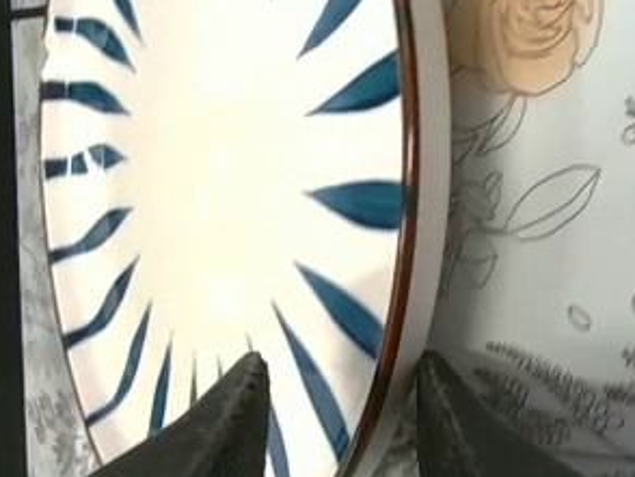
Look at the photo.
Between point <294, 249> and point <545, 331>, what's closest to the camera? Point <545, 331>
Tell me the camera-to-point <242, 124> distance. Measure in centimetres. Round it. Around 20 centimetres
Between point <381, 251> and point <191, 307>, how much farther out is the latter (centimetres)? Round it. Around 7 centimetres
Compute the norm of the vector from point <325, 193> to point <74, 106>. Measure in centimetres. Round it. Around 14 centimetres
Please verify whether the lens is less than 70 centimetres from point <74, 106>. Yes
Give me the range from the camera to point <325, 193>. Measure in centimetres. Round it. Around 17 centimetres
